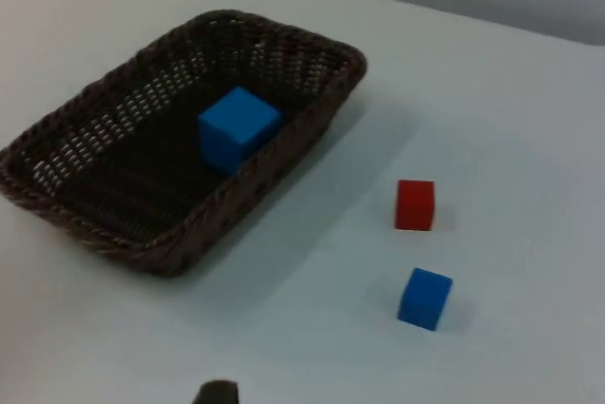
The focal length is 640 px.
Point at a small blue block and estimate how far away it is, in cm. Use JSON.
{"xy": [428, 289], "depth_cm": 44.8}
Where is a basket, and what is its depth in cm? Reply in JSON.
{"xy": [110, 168], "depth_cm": 57.4}
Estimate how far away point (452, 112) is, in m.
0.62
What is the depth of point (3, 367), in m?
0.46
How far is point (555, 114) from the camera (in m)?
0.61
